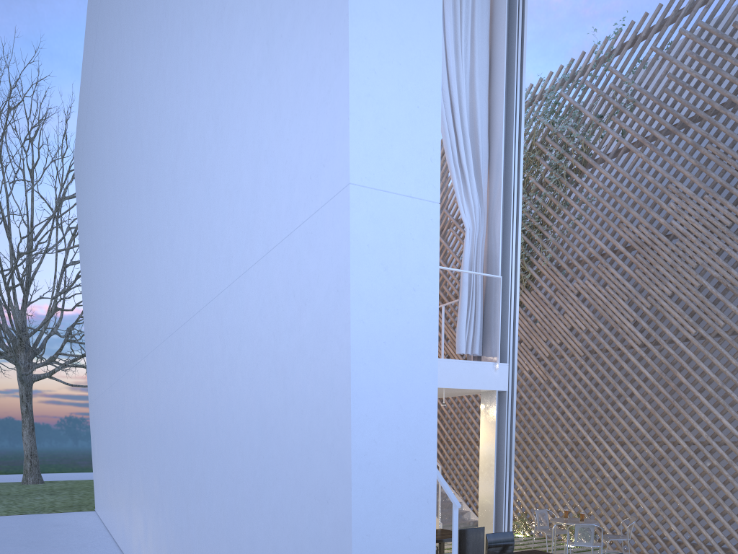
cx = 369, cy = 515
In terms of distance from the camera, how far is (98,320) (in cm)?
565

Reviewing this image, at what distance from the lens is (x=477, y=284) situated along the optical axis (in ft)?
11.7

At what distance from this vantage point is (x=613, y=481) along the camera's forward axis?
4983 millimetres

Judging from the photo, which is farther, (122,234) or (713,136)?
(713,136)

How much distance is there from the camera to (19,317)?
12.3 m

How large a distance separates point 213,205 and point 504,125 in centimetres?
241

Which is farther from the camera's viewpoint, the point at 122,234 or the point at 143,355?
the point at 122,234

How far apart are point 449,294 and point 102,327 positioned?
3.51 meters

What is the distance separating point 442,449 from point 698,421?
110 inches

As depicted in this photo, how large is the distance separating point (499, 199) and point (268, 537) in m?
2.90

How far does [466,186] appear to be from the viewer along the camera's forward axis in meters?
3.48

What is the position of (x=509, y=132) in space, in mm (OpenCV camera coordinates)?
(827, -2249, 3482)

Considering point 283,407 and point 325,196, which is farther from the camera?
point 283,407

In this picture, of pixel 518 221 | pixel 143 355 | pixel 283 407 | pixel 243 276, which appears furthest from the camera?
pixel 518 221

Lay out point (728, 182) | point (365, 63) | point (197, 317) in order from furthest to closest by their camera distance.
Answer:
point (728, 182) → point (197, 317) → point (365, 63)

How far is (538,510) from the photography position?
191 inches

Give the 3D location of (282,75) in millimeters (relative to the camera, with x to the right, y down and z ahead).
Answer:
(-185, -943, 1271)

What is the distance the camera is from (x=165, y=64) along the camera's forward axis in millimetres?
2301

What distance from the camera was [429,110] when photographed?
109 cm

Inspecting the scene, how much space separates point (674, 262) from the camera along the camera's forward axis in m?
4.44

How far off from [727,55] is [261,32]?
4.30m

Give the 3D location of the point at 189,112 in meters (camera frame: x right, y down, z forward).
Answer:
(-0.61, -1.37, 2.02)

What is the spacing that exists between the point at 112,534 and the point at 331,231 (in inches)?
210
